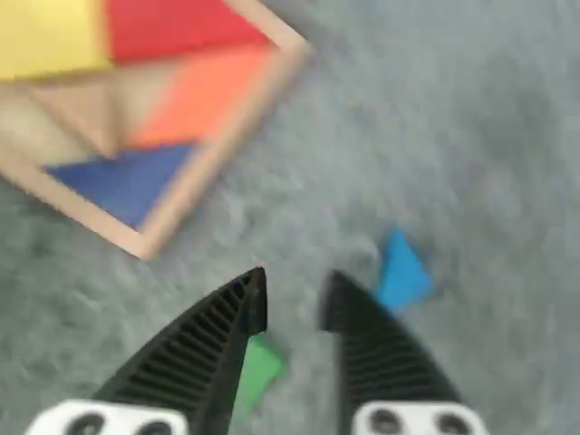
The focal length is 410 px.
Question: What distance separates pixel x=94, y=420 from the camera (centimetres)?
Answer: Roughly 7.1 cm.

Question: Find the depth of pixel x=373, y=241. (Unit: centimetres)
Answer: Its depth is about 20.0 cm.

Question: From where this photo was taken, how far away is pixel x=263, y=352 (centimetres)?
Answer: 18.8 cm or so.

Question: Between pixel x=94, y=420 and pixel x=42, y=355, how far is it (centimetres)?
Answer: 14.6 cm or so.

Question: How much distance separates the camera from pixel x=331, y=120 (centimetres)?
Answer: Estimated at 19.3 cm.

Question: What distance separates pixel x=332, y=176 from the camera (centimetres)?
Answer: The camera is 19.5 cm from pixel x=332, y=176.

